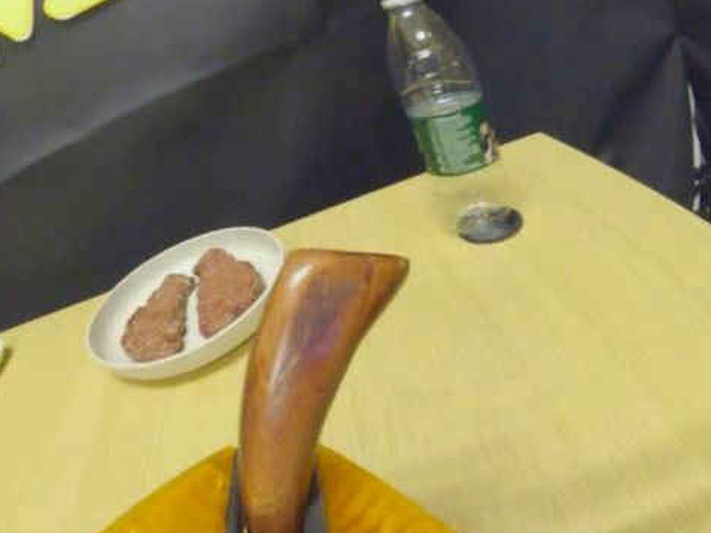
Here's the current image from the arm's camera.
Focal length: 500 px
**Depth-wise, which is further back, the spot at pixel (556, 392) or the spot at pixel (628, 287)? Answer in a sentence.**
In terms of distance to the camera, between the spot at pixel (556, 392) and the spot at pixel (628, 287) the larger belongs to the spot at pixel (628, 287).

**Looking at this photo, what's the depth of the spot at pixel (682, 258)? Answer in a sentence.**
From the lens, the spot at pixel (682, 258) is about 28.2 cm away.

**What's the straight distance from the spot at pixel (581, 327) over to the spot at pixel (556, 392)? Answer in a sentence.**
The actual distance between the spot at pixel (581, 327) and the spot at pixel (556, 392) is close to 5.4 cm.

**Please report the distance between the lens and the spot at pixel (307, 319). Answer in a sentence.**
Relative to the camera, the spot at pixel (307, 319) sits at a depth of 10.2 cm.

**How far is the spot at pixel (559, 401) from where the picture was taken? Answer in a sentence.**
The depth of the spot at pixel (559, 401) is 23.1 cm.

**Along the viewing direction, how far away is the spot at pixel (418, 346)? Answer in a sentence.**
From where the picture was taken, the spot at pixel (418, 346) is about 30.1 cm away.

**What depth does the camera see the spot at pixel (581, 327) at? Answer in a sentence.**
In this image, the depth of the spot at pixel (581, 327) is roughly 26.9 cm.

